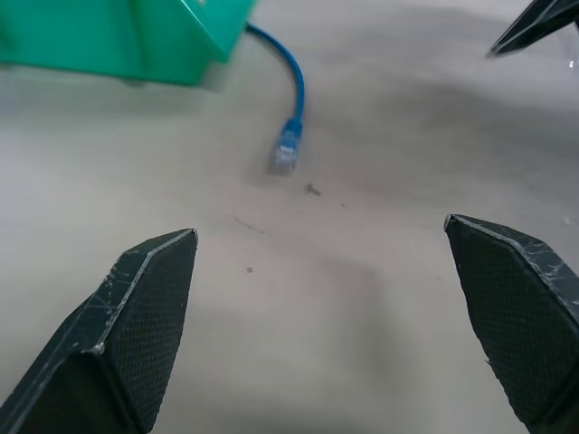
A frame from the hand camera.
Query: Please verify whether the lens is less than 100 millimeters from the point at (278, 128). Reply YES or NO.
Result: NO
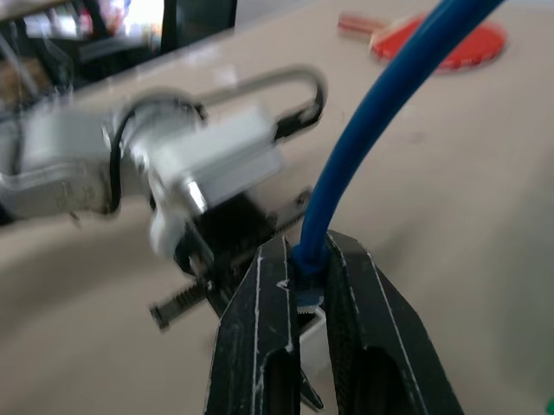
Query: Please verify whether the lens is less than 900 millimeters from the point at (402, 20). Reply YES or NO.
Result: YES
